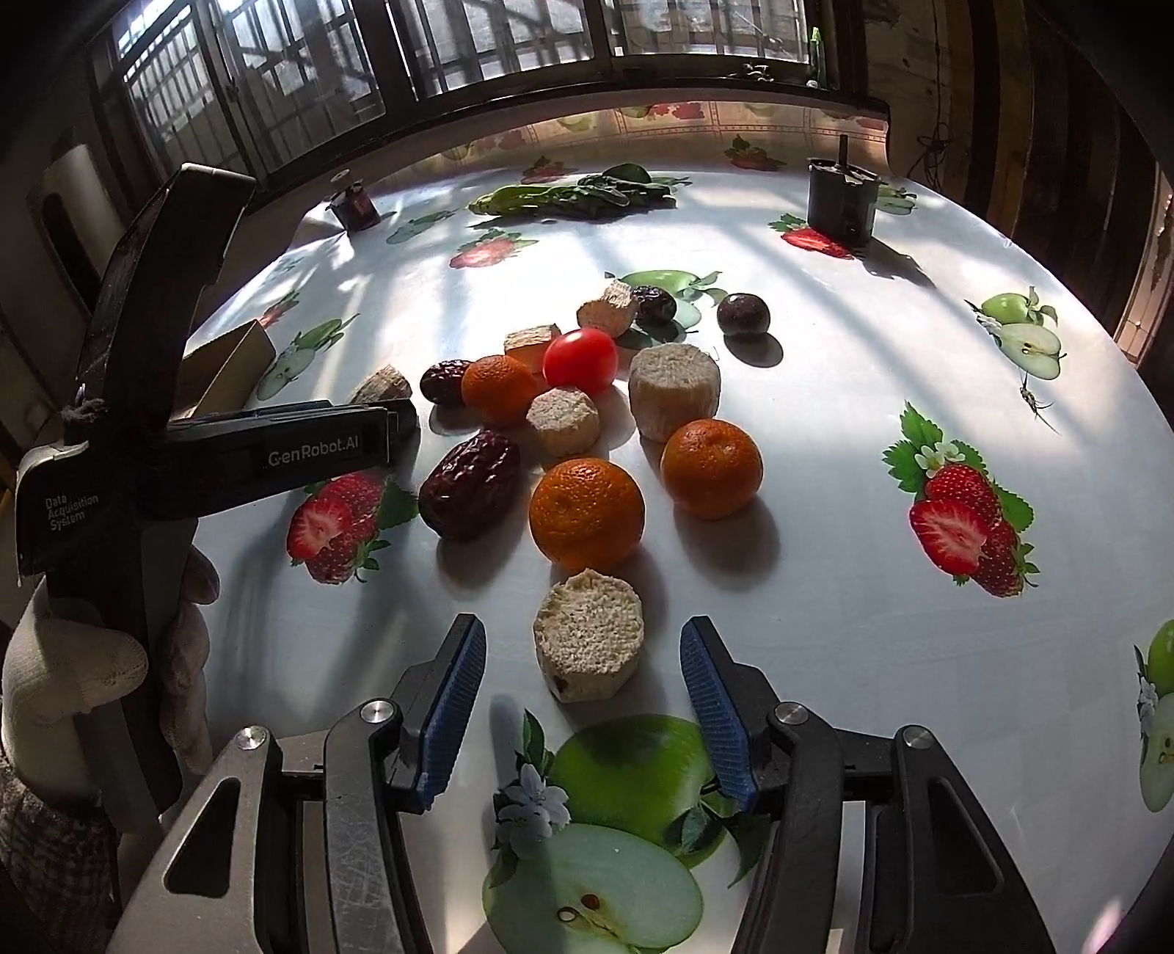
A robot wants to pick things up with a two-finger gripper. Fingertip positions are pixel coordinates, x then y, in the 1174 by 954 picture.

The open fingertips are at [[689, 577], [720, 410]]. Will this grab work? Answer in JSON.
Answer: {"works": false, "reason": "blocked"}

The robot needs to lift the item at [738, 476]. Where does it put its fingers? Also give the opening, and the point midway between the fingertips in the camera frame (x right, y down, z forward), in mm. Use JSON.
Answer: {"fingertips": [[631, 476], [790, 495]], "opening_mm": 56, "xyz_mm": [44, -7, 149]}

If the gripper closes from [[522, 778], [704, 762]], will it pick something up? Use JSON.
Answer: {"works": false, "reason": "misses"}

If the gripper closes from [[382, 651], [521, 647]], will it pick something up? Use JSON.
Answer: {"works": false, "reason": "misses"}

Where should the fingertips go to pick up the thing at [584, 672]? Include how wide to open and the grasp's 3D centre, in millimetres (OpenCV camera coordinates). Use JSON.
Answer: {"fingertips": [[515, 652], [680, 629]], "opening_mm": 49, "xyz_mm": [5, 39, 125]}

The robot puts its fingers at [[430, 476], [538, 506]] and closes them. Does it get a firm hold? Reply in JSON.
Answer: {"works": true}

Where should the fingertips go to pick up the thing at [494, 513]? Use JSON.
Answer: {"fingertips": [[409, 477], [549, 542]]}

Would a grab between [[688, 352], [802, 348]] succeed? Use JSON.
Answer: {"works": false, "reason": "misses"}

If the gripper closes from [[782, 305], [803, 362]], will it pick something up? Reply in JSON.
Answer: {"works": false, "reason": "misses"}

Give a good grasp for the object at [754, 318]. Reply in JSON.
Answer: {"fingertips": [[696, 307], [794, 350]]}

